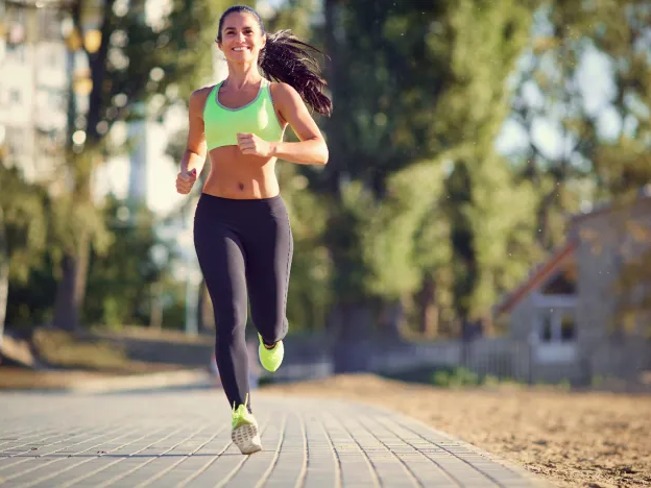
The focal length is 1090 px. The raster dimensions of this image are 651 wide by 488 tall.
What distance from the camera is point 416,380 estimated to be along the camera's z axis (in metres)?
29.2

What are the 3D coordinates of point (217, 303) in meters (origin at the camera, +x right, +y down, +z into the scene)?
(-0.61, 0.34, 6.14)

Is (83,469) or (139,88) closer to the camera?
(83,469)

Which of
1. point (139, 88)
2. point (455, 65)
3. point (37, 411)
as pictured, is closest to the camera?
point (37, 411)

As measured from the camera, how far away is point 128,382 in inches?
1286

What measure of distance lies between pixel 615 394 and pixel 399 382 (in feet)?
17.9

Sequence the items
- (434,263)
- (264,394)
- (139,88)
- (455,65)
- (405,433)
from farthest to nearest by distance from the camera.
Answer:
(434,263) > (139,88) > (455,65) > (264,394) > (405,433)

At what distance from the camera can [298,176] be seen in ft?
85.5

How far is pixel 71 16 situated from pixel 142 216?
25.2m

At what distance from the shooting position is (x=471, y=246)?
3435 cm

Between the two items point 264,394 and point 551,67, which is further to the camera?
point 551,67

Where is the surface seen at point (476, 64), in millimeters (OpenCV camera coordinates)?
(3562, -4252, 25726)

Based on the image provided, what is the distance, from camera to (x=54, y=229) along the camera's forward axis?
30.1 meters

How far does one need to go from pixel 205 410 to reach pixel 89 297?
1449 inches

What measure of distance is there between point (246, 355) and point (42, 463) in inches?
50.0

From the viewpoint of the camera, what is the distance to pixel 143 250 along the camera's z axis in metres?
53.8

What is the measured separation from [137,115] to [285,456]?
90.2 ft

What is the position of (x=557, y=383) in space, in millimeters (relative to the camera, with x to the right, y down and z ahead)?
(6768, 4061, 31747)

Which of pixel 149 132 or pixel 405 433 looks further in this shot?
pixel 149 132

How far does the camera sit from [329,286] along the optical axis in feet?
85.8

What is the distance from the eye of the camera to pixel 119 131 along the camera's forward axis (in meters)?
35.8

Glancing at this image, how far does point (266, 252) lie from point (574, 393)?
19815mm

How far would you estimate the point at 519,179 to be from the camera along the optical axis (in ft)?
153
